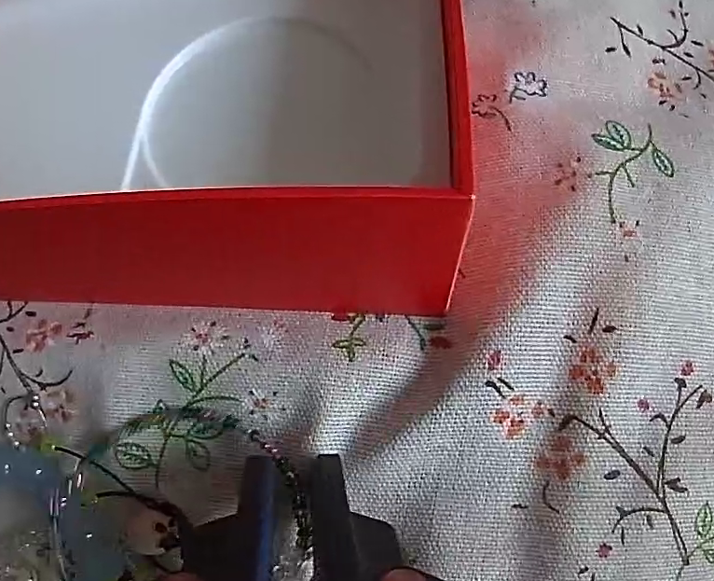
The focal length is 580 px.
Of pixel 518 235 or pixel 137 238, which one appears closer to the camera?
pixel 137 238

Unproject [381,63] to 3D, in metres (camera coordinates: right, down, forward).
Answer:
(0.006, -0.049, 0.117)

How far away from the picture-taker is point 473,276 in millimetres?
134

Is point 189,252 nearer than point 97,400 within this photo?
Yes

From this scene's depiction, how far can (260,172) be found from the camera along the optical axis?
0.367 ft

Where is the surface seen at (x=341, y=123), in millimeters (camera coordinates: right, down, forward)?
(-3, -34, 114)

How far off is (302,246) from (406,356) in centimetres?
4.4

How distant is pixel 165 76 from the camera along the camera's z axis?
12.3 cm

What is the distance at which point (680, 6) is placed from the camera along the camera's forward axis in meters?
0.153

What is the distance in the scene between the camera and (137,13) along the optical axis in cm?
12.9

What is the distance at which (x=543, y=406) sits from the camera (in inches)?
4.88

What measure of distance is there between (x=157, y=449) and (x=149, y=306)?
3.6 cm

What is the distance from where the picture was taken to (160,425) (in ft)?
0.432

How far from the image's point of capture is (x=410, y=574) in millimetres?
78

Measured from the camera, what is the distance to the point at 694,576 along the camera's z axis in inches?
4.23

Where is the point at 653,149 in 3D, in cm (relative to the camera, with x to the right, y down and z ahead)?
(8.0, -3.9, 13.7)

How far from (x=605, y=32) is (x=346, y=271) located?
11.7cm

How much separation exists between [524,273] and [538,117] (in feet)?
0.147

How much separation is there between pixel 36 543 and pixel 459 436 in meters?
0.115

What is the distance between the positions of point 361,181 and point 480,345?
4.7 centimetres
